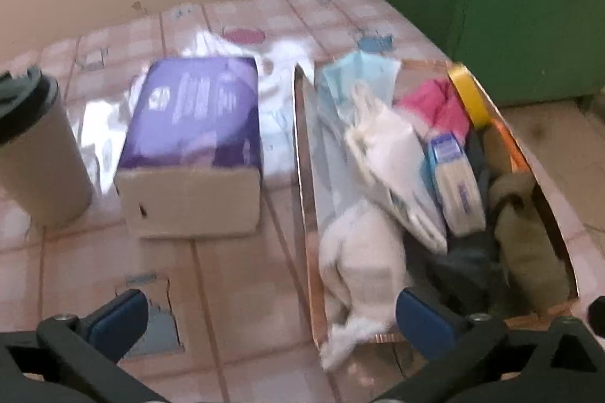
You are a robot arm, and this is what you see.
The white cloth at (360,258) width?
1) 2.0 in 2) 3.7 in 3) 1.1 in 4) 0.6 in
1
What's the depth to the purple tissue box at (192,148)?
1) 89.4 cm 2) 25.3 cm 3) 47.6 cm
2
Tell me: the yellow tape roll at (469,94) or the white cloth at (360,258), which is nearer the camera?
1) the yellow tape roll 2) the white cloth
2
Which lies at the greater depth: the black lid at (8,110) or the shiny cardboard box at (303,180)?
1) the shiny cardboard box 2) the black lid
1
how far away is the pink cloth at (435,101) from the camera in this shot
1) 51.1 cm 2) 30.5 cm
2
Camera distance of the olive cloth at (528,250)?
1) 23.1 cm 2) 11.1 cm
1
